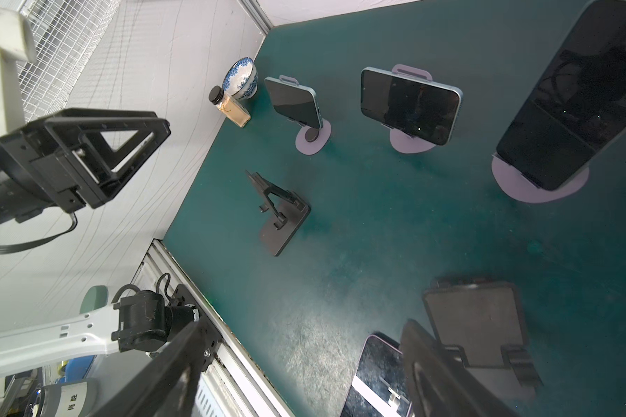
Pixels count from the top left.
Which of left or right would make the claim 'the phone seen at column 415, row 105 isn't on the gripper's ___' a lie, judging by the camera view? right
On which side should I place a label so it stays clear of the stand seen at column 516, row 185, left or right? left
